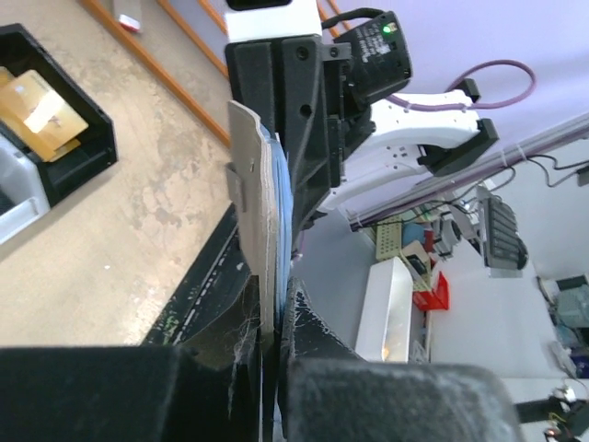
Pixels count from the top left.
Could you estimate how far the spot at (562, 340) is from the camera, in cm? It's roughly 257.5 cm from the lens.
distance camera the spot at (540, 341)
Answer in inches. 99.8 in, roughly.
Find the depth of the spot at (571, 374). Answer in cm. Maybe 232.8 cm.
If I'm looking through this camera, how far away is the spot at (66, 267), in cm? The spot at (66, 267) sits about 43.4 cm away.
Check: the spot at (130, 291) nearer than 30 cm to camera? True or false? False
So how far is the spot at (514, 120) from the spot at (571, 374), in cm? About 238.1 cm, straight-line.
